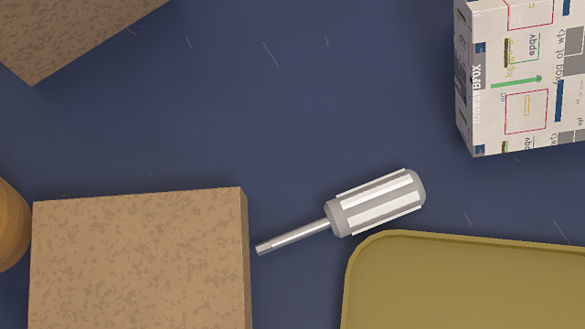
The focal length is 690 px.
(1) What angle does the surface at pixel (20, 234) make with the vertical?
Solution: about 7 deg
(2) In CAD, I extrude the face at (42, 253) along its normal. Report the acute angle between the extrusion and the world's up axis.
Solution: about 0 deg
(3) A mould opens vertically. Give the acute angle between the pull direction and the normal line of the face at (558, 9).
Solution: about 49 deg
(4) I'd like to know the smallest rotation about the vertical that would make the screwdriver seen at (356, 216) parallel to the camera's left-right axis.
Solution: about 21 deg
